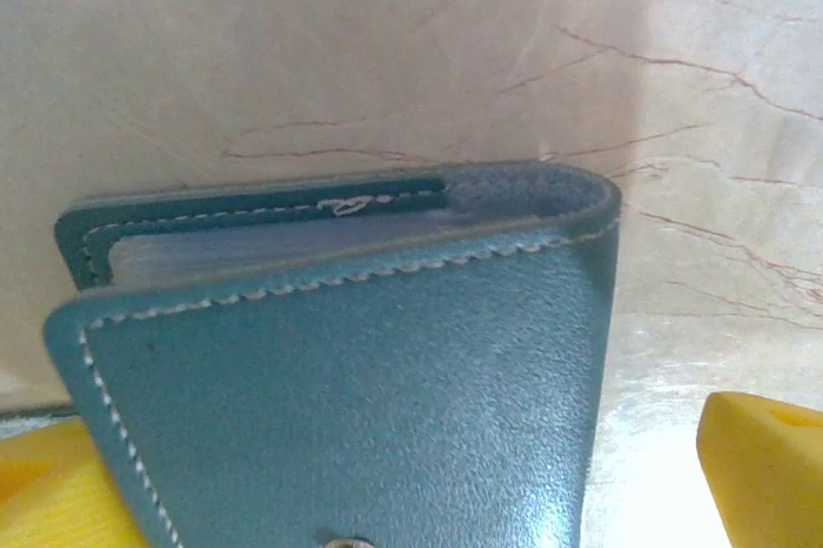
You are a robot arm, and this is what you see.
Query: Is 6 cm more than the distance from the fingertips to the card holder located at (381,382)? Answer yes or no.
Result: Yes
